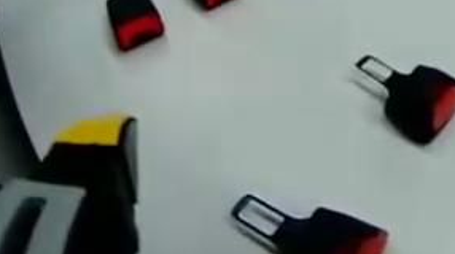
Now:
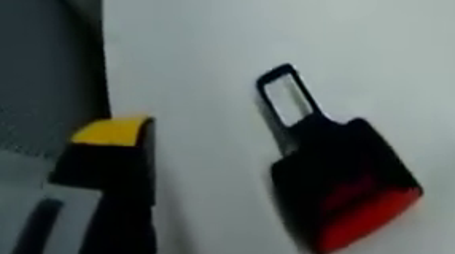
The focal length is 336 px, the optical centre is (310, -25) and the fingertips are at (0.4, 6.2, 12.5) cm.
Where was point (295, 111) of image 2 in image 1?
[270, 224]
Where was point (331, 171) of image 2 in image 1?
[323, 246]
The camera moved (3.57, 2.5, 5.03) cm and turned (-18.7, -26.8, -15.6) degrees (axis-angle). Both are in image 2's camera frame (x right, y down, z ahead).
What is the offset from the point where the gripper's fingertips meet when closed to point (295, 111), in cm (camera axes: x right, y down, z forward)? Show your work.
Match in image 1: (270, 224)
Lens distortion: too large to triangulate
Depth by eye ≈ 15.5 cm
Right of the camera ≈ -0.8 cm
Down from the camera ≈ 6.7 cm
From the fingertips = (right, down, depth) - fingertips = (-0.8, 6.7, 15.5) - (0.4, 6.2, 12.5) = (-1.2, 0.5, 3.0) cm
Would the fingertips close on that exact spot? no
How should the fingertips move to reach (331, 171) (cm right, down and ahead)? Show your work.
Match in image 1: (323, 246)
Lens distortion: too large to triangulate
Depth by eye ≈ 11.2 cm
Right of the camera ≈ 0.8 cm
Down from the camera ≈ 7.5 cm
From the fingertips = (right, down, depth) - fingertips = (0.8, 7.5, 11.2) - (0.4, 6.2, 12.5) = (0.4, 1.3, -1.3) cm
Would the fingertips close on that exact spot? maybe
